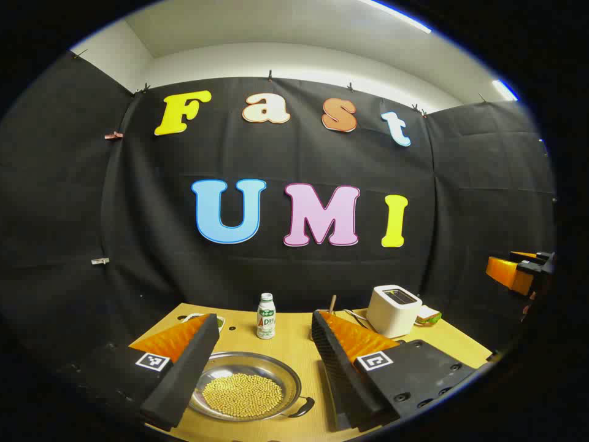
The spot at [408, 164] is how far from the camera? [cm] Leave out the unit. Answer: 92.3
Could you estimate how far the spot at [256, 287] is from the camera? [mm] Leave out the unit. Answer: 815
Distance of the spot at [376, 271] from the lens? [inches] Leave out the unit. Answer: 34.8
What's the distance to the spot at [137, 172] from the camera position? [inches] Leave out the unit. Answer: 27.8
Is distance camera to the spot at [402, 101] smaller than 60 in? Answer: Yep
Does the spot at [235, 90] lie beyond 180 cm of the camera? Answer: Nope
